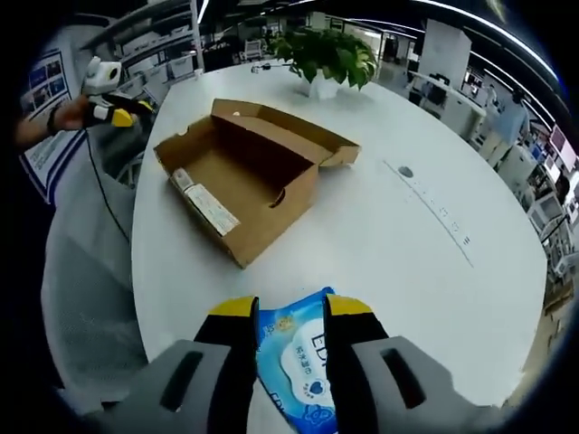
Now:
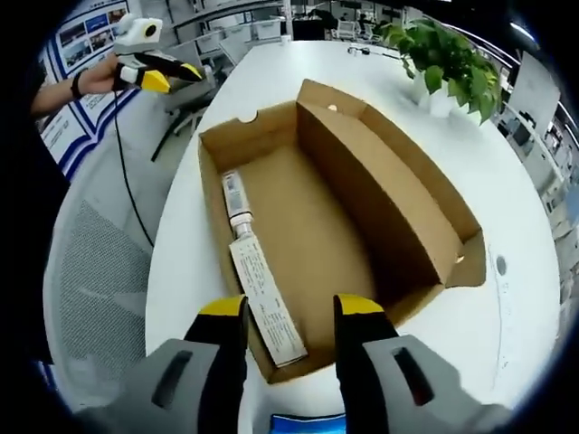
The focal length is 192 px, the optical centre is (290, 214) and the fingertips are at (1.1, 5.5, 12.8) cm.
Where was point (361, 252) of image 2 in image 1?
[271, 189]
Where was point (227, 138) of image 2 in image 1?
[172, 148]
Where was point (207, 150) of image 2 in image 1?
[160, 158]
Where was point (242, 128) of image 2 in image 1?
[180, 140]
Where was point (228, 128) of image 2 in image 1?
[171, 141]
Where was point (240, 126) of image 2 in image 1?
[178, 138]
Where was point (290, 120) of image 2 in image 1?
[210, 128]
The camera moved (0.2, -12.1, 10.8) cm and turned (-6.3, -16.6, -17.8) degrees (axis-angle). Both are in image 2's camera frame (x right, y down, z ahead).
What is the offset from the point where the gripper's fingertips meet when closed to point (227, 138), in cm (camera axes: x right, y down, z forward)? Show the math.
Match in image 1: (172, 148)
Lens distortion: too large to triangulate
Estimated depth ~ 24.9 cm
Right of the camera ~ -9.0 cm
Down from the camera ~ -10.8 cm
From the fingertips = (right, down, depth) - fingertips = (-9.0, -10.8, 24.9) - (1.1, 5.5, 12.8) = (-10.1, -16.3, 12.1) cm
Would the fingertips close on that exact spot? no
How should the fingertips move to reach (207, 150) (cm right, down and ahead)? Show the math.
Match in image 1: (160, 158)
Lens distortion: too large to triangulate
Estimated depth ~ 25.0 cm
Right of the camera ~ -12.1 cm
Down from the camera ~ -9.3 cm
From the fingertips = (right, down, depth) - fingertips = (-12.1, -9.3, 25.0) - (1.1, 5.5, 12.8) = (-13.2, -14.8, 12.2) cm
Would the fingertips close on that exact spot? no
